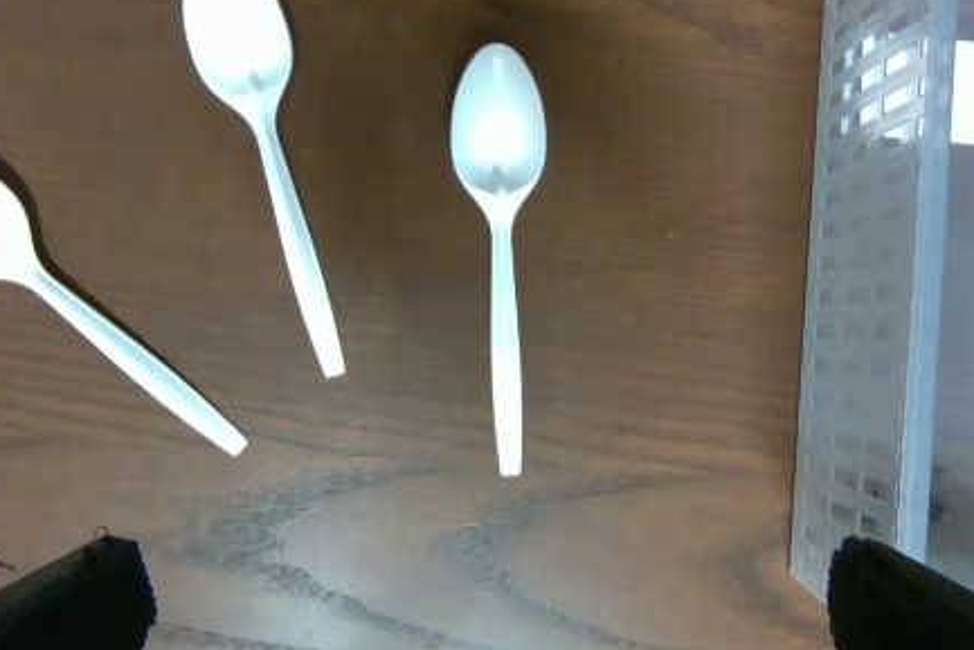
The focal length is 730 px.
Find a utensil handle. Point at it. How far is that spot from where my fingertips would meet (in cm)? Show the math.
Where the fingertips would meet: at (472, 579), depth ≈ 9.5 cm
Utensil handle: at (163, 383), depth ≈ 28.2 cm
Forward = object depth - fingertip depth = 28.2 - 9.5 = 18.7 cm
Right of the fingertips ≈ -12.2 cm
Down from the fingertips ≈ -1.0 cm
Total distance = sqrt(forward^2 + right^2 + down^2) = sqrt(18.7^2 + (-12.2)^2 + (-1.0)^2) = 22.4 cm
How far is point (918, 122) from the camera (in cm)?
23.4
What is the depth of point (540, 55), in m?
0.300
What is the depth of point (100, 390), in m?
0.281
